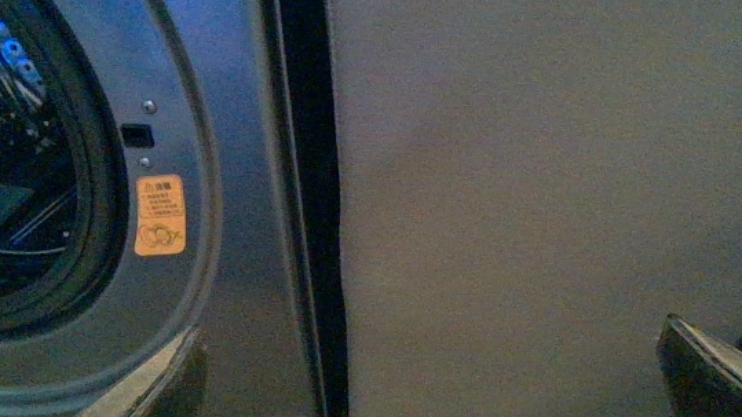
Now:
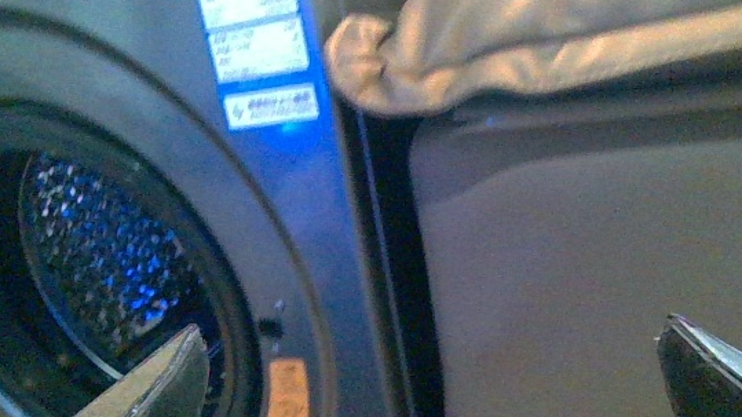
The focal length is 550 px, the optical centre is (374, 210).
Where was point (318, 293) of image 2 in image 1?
[203, 87]
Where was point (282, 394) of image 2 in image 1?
[154, 217]
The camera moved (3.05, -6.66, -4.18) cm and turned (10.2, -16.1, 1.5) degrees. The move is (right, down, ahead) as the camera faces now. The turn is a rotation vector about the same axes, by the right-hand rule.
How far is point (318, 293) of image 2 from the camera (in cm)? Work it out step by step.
Same point in image 1: (203, 87)
Lens distortion: small
With the camera's turn undone = (203, 87) rotated by (-10.2, 16.1, -1.5) degrees = (363, 193)
Parallax in y = 193 - 293 = -100 px
Pixels from centre = 193 - 210 = -17 px
Depth = (focal length × move down - pixels from centre × move ahead) / parallax = (550 × (-6.66) - (-17) × (-4.18)) / (-100) = (-3663 - 71.06) / (-100) = -3734.06 / (-100) = 37.3 cm
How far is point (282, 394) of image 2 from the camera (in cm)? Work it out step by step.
Same point in image 1: (154, 217)
Lens distortion: small
With the camera's turn undone = (154, 217) rotated by (-10.2, 16.1, -1.5) degrees = (319, 317)
Parallax in y = 317 - 394 = -77 px
Pixels from centre = 317 - 210 = 107 px
Depth = (focal length × move down - pixels from centre × move ahead) / parallax = (550 × (-6.66) - 107 × (-4.18)) / (-77) = (-3663 - (-447.26)) / (-77) = -3215.74 / (-77) = 41.8 cm
